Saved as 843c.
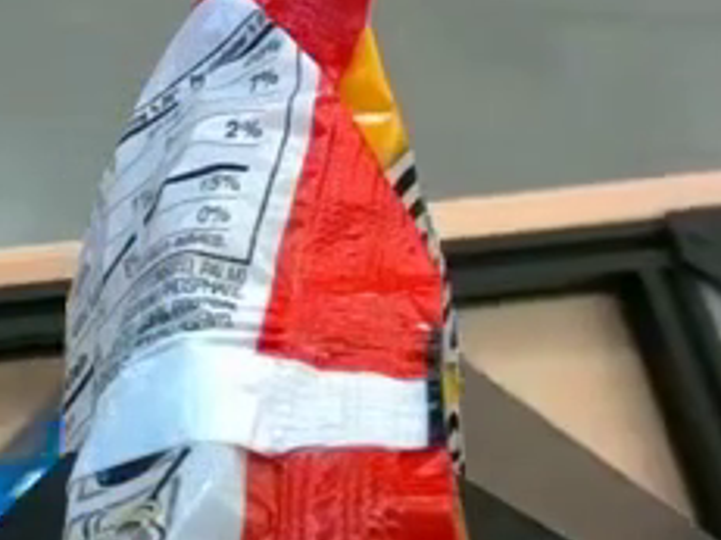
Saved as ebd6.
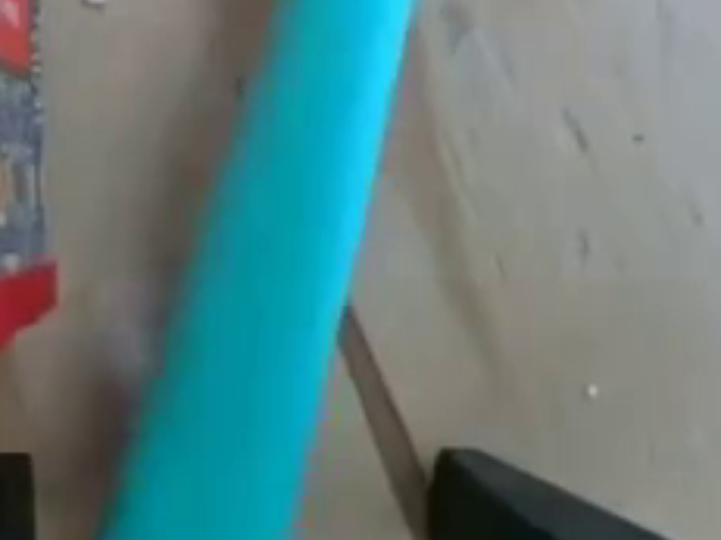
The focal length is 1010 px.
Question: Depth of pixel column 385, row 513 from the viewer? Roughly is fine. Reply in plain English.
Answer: Depth: 108 millimetres.

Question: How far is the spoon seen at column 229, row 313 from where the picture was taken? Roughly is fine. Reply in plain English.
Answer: Roughly 89 millimetres from the viewpoint.

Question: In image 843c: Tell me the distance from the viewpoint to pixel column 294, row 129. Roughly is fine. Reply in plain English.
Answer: It's roughly 92 millimetres from the lens.

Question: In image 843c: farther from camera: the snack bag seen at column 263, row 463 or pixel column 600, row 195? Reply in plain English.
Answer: Pixel column 600, row 195 is further away.

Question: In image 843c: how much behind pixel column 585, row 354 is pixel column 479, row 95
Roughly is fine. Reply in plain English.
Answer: Something like 1130 millimetres.

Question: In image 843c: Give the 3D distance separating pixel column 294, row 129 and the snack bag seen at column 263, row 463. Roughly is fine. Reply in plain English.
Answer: Close to 33 millimetres.

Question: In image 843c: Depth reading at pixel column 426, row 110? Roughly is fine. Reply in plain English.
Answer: Approximately 1476 millimetres.

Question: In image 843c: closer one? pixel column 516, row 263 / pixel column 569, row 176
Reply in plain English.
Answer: Pixel column 516, row 263 is closest.

